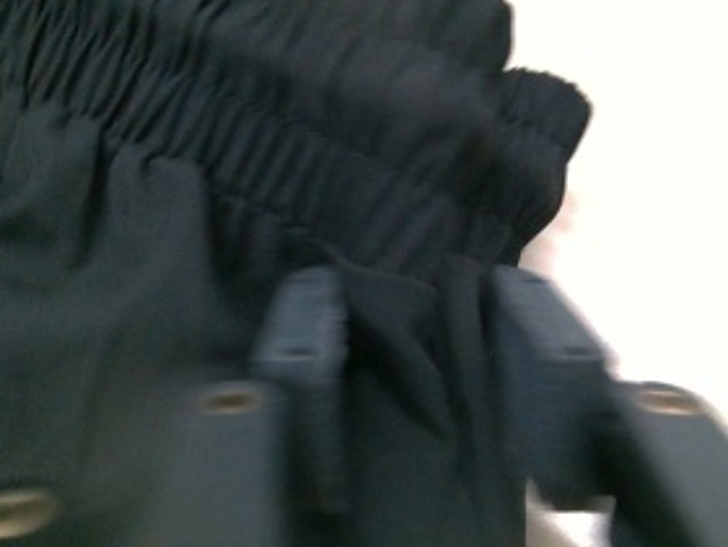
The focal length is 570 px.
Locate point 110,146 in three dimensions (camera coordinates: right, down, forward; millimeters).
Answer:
(-68, -34, 151)

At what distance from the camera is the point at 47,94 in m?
0.151

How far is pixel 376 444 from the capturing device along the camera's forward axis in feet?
0.310

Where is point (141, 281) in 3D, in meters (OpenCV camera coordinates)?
(-0.052, 0.002, 0.132)

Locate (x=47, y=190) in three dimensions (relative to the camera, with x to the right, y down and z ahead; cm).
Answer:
(-8.1, -2.1, 14.4)

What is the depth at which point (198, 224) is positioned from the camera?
5.51 inches

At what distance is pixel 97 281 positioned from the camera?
13.7 centimetres

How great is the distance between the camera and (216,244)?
0.468 ft

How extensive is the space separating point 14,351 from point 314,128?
8.6 cm

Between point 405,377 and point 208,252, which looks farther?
point 208,252

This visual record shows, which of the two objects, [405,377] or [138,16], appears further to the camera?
[138,16]

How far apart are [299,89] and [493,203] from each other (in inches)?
2.05

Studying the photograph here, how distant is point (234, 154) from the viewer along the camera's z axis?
0.460ft

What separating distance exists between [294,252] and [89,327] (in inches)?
1.94

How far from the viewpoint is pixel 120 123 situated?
0.151m

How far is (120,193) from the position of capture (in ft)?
0.476

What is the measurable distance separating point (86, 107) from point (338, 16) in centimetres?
7.3

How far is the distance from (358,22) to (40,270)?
10.1 cm

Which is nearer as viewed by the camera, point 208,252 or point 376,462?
point 376,462

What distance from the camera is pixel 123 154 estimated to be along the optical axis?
0.487 ft

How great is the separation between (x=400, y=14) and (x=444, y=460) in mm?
96
